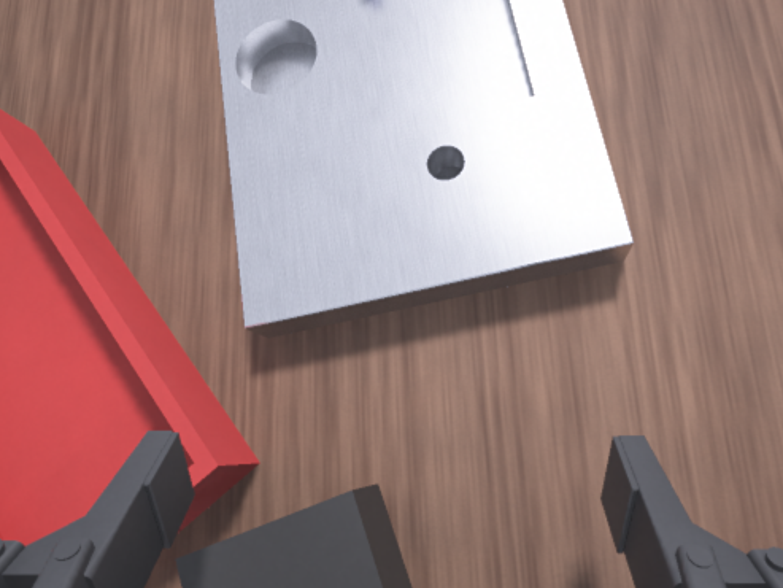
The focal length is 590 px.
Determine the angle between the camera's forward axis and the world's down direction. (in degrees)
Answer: 19
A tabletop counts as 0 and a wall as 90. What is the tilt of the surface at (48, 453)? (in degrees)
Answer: 0
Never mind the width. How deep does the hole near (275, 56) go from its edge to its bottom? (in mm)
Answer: 14
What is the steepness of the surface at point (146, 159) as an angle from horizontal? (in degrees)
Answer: 0
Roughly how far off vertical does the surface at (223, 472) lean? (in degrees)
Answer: 0
